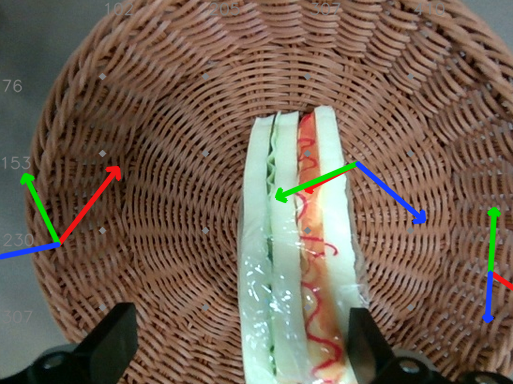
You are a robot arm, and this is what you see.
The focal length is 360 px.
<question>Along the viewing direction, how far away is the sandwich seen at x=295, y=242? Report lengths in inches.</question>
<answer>Roughly 6.1 in.</answer>
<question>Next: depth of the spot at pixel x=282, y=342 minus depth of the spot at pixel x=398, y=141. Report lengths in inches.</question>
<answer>Depth difference is -2.9 in.</answer>
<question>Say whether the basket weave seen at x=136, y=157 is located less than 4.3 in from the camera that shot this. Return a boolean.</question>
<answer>False</answer>
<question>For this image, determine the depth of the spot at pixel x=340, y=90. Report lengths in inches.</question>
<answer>Estimated at 8.4 in.</answer>
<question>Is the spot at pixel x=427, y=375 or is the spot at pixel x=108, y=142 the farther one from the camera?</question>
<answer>The spot at pixel x=108, y=142 is the more distant one.</answer>
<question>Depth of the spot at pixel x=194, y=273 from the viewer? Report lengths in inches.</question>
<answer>The spot at pixel x=194, y=273 sits about 9.9 in away.</answer>
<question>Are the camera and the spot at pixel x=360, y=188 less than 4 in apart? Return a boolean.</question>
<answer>False</answer>
